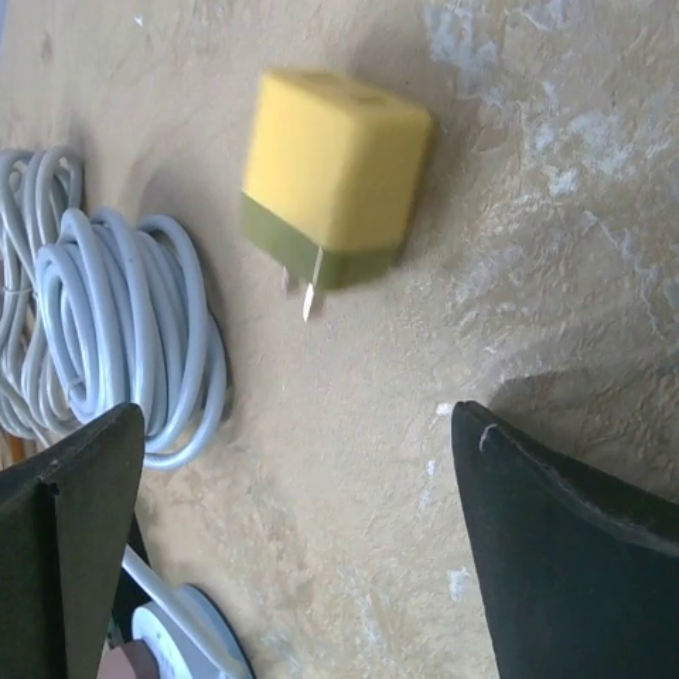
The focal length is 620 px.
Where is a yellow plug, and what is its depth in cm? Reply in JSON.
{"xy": [340, 135], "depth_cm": 13.2}
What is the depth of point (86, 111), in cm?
32.6
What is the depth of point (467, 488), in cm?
13.4
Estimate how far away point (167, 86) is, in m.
0.248
